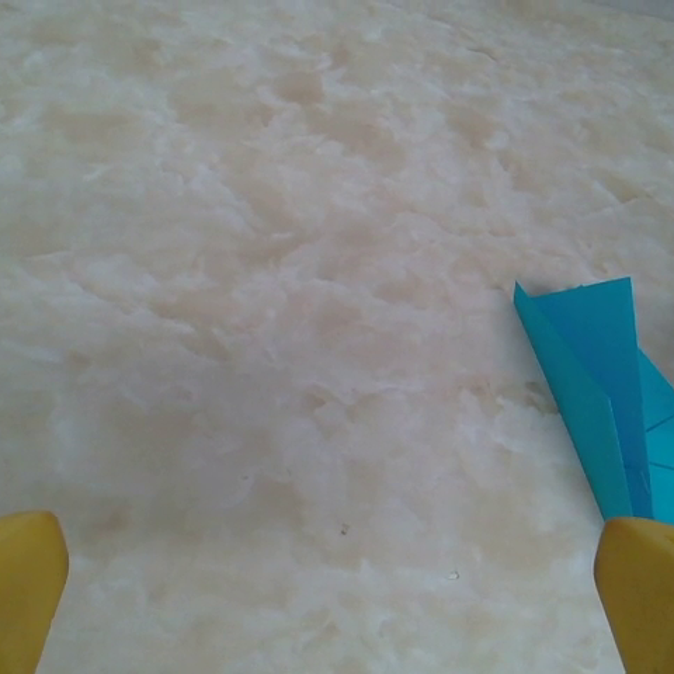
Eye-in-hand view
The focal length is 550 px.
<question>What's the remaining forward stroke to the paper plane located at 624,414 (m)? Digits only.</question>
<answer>0.167</answer>
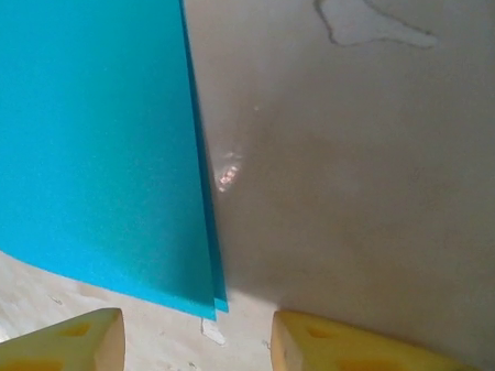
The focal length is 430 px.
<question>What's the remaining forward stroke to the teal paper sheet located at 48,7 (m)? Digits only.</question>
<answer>0.032</answer>
